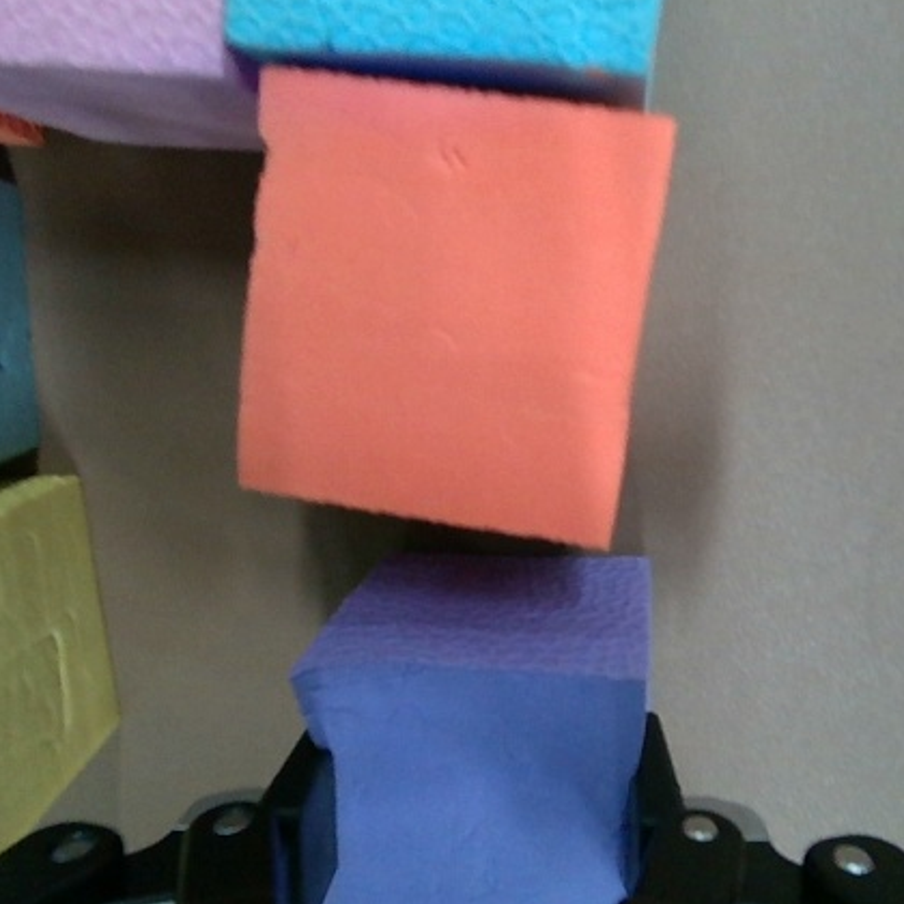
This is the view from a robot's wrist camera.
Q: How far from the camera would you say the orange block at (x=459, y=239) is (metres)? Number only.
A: 0.116
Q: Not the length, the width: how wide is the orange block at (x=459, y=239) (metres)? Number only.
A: 0.056
